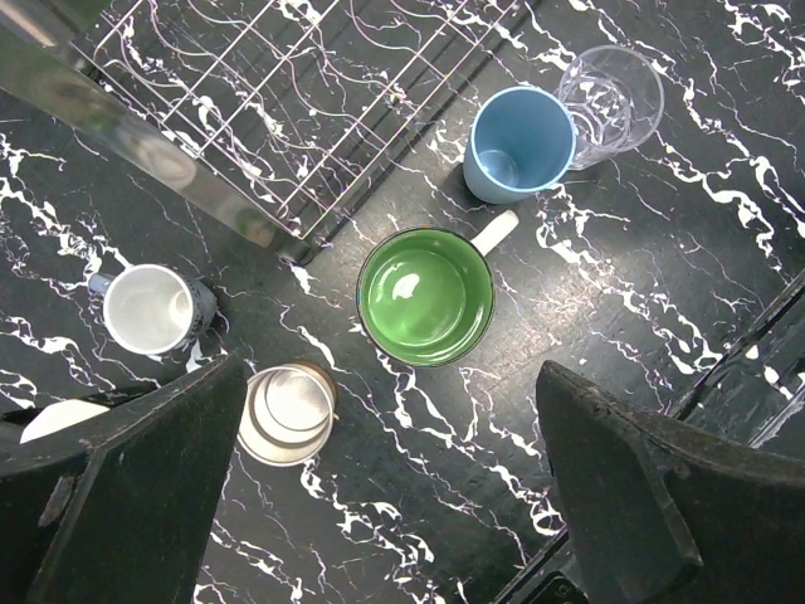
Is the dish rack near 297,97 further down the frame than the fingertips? No.
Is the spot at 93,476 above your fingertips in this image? No.
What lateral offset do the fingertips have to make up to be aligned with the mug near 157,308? Left by 0.182 m.
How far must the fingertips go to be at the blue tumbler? Around 0.343 m.
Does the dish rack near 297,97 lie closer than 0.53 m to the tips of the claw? Yes.
